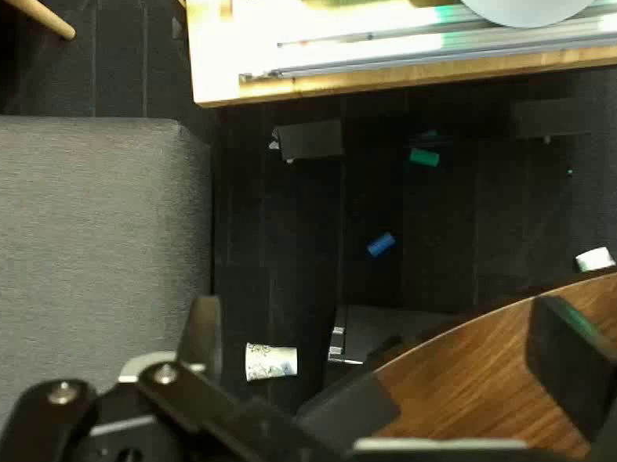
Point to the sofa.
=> x=22, y=235
